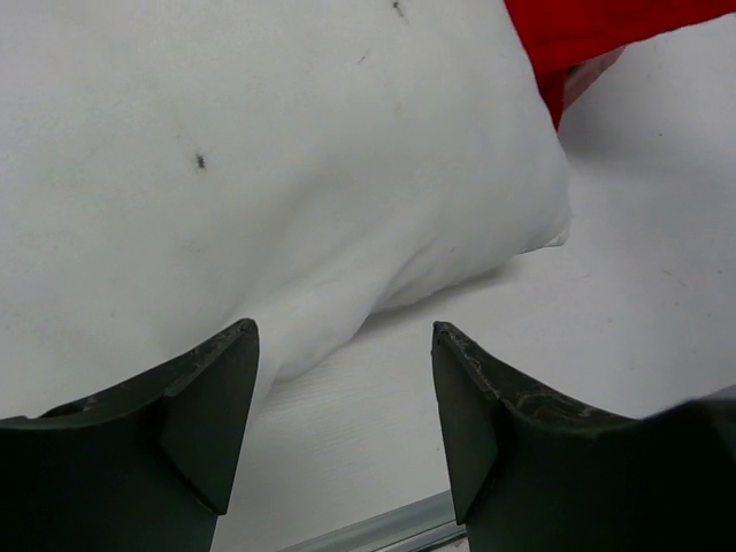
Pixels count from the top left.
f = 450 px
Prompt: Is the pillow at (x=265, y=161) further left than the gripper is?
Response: Yes

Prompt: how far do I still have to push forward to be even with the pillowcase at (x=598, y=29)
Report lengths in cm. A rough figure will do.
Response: 27 cm

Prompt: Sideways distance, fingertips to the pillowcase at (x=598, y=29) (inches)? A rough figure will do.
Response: Right 7 in

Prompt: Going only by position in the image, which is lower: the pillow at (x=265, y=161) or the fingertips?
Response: The fingertips

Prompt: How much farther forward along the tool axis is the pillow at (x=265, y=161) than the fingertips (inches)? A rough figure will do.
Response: 3 in

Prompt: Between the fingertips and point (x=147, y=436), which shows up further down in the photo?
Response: Point (x=147, y=436)

